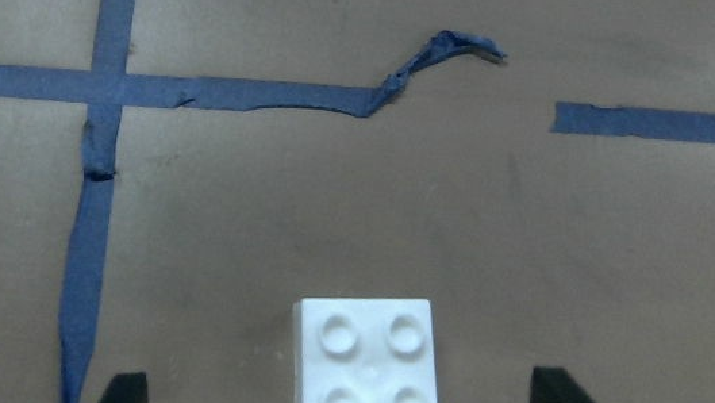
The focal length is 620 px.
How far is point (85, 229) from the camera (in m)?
0.171
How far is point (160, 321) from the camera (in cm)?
16.6
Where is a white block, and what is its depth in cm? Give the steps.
Position in the image: (365, 382)
Edges: (296, 371), (433, 369)
Apparent size = √((433 − 296)² + (371 − 369)²) = 137 px
True size ≈ 3.3 cm
Distance from the camera = focal length × true size / apparent size = 620 × 3.3 / 137 = 14.9 cm
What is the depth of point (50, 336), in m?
0.162
